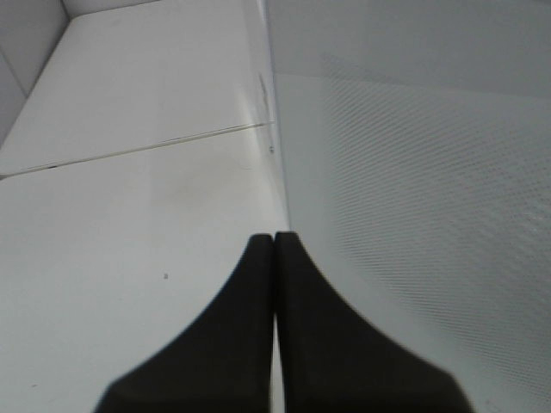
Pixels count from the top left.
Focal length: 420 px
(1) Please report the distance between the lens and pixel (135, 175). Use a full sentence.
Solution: Seen from the camera, pixel (135, 175) lies at a depth of 20.4 in.
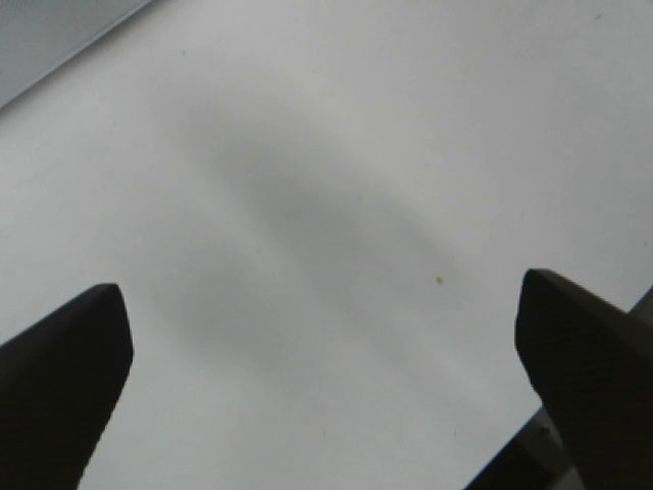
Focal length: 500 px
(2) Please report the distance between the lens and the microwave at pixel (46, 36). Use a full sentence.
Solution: Seen from the camera, the microwave at pixel (46, 36) lies at a depth of 11.4 in.
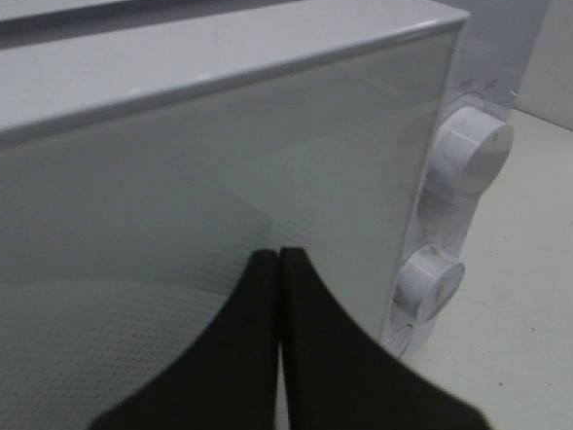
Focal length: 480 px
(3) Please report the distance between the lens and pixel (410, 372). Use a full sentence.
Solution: Seen from the camera, pixel (410, 372) lies at a depth of 2.8 in.
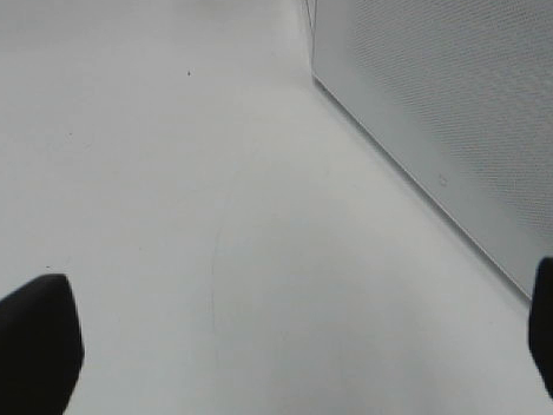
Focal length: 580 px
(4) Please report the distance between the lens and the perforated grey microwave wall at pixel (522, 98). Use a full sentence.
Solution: Seen from the camera, the perforated grey microwave wall at pixel (522, 98) lies at a depth of 13.0 in.
